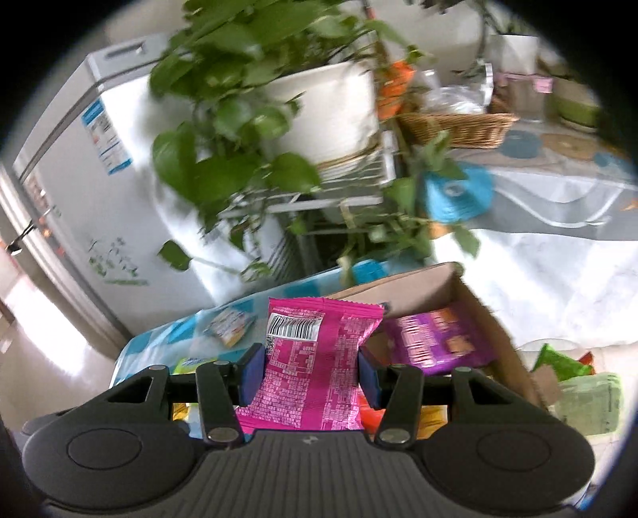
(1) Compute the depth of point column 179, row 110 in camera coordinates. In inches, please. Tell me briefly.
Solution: Point column 179, row 110 sits 15.2 in from the camera.
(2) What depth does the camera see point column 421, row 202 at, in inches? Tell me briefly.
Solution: Measured from the camera, point column 421, row 202 is 15.2 in away.
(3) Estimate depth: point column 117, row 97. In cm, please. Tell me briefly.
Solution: The z-distance from the camera to point column 117, row 97 is 28.1 cm.
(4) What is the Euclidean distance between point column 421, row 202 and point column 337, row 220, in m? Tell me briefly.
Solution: Going straight from point column 421, row 202 to point column 337, row 220 covers 0.305 m.
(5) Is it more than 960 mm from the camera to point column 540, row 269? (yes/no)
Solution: No
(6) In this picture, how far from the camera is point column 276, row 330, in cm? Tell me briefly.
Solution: In camera coordinates, point column 276, row 330 has a depth of 14.5 cm.
